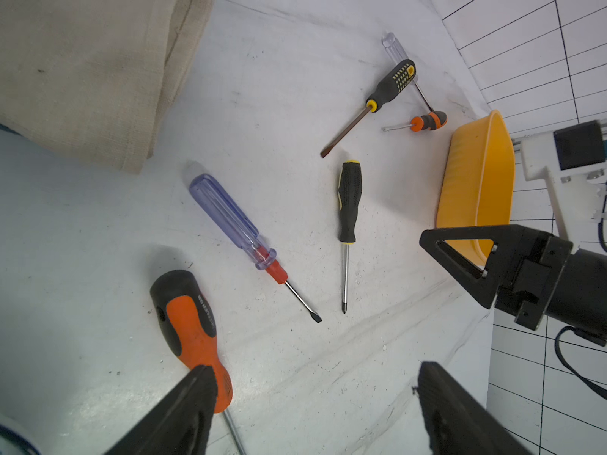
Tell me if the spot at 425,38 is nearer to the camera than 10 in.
No.
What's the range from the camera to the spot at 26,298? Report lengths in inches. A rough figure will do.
5 in.
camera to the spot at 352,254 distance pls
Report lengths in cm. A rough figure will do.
30 cm.
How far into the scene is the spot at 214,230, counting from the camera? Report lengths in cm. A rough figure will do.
20 cm.
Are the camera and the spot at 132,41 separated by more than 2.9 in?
Yes.
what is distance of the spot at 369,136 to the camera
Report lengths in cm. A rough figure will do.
32 cm.
